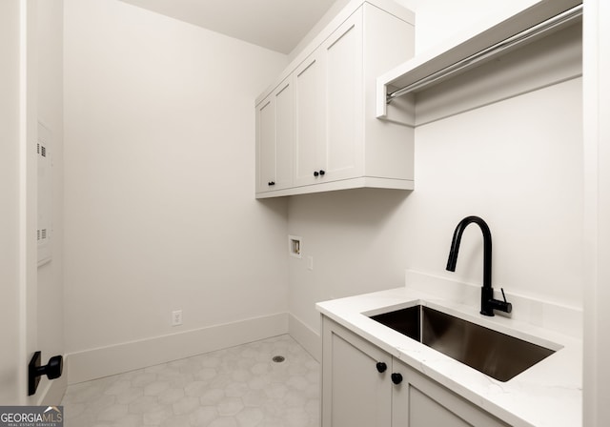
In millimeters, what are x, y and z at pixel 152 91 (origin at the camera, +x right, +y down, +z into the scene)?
(-1218, -975, 2307)

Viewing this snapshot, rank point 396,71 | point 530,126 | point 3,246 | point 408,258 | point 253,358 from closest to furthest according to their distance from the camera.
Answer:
point 3,246
point 530,126
point 396,71
point 408,258
point 253,358

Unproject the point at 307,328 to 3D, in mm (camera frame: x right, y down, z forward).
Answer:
(21, 1001, 2525)

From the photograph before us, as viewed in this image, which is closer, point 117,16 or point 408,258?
point 408,258

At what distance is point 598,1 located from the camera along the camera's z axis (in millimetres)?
449

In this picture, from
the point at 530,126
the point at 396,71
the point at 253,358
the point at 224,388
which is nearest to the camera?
the point at 530,126

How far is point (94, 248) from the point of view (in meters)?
2.13

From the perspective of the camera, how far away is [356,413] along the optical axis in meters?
1.11

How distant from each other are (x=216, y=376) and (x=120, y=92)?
2.24m

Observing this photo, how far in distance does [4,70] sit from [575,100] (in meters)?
1.53

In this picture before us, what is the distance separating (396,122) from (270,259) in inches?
71.1

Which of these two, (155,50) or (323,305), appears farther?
(155,50)

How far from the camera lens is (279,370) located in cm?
219

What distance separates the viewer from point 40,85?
154 cm

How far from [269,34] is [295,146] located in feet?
4.18

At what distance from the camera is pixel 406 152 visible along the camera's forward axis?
59.6 inches

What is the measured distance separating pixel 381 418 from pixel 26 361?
1.01 m

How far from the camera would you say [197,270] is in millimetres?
2488

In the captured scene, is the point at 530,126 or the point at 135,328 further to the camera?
the point at 135,328

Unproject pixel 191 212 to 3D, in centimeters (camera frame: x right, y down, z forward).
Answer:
(-96, -1, 245)

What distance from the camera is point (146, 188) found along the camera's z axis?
2.29 m

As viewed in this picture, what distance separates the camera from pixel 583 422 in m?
0.46

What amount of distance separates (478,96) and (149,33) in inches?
95.1
